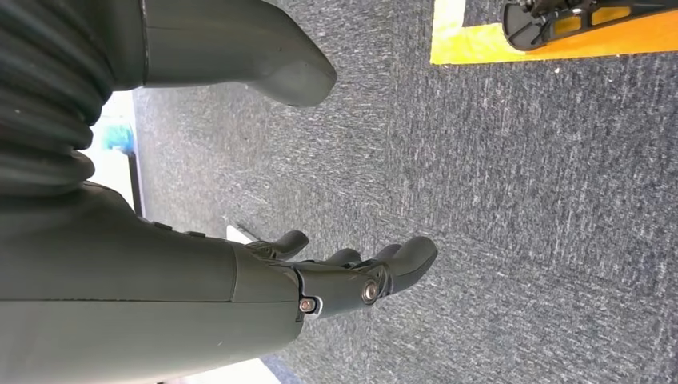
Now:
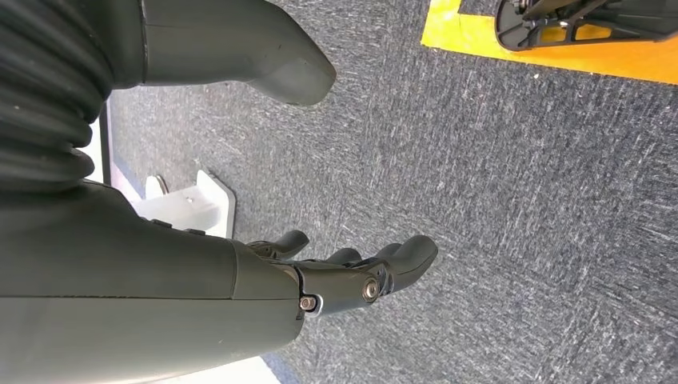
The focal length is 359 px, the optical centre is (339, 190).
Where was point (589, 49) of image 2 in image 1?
[609, 31]
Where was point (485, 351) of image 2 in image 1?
[562, 379]
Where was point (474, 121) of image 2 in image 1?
[499, 127]
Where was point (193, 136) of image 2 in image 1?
[219, 194]
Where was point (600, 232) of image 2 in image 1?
[669, 221]
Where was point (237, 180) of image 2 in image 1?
[266, 230]
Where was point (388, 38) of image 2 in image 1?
[396, 64]
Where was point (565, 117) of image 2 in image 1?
[599, 105]
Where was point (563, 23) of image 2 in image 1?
[576, 10]
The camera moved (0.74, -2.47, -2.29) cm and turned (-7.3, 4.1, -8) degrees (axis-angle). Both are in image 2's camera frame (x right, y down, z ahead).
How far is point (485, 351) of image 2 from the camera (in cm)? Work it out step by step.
Match in image 1: (562, 379)
Lens distortion: small
With the camera's turn undone = (562, 379) rotated by (7.3, -4.1, 8) degrees = (494, 343)
Parallax in x = 494 - 485 = 9 px, too small to triangulate
Estimated depth ≈ 64.7 cm
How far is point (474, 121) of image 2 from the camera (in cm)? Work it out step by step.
Match in image 1: (499, 127)
Lens distortion: small
With the camera's turn undone = (499, 127) rotated by (7.3, -4.1, 8) degrees = (483, 103)
Parallax in y = 103 - 121 = -18 px
Pixels from centre = 103 - 190 = -87 px
Depth = (focal length × move down - pixels from centre × move ahead) / parallax = (359 × (-2.47) - (-87) × (-2.29)) / (-18) = (-886.73 - 199.23) / (-18) = -1085.96 / (-18) = 60.3 cm
